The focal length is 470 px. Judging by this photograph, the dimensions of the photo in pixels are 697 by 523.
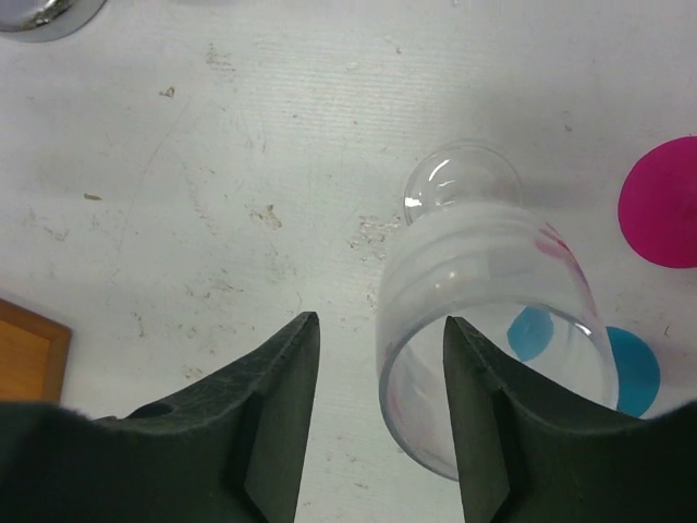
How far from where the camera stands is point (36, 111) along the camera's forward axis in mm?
322

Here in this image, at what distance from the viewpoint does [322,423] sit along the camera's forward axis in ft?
1.13

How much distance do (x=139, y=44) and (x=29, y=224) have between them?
15.3 centimetres

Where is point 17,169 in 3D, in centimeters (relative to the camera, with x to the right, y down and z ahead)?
(-22.3, -6.2, 33.7)

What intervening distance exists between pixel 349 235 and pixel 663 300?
0.640ft

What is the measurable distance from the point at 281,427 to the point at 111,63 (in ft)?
0.94

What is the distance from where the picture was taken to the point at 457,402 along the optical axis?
11.6 centimetres

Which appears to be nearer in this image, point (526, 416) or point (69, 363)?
point (526, 416)

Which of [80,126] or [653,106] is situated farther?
[80,126]

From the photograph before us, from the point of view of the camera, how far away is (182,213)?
32.0 centimetres

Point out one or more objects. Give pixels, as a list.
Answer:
- clear wine glass [480,271]

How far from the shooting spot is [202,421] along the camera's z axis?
0.216 ft

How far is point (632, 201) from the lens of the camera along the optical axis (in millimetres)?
255

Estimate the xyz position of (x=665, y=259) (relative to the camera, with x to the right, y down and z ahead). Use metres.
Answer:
(0.185, -0.001, 0.259)

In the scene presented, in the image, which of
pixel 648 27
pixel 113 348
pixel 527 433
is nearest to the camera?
pixel 527 433

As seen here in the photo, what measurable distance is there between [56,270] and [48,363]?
2.67 inches

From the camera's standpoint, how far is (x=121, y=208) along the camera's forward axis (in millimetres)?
328

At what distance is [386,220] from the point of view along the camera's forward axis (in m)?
0.29
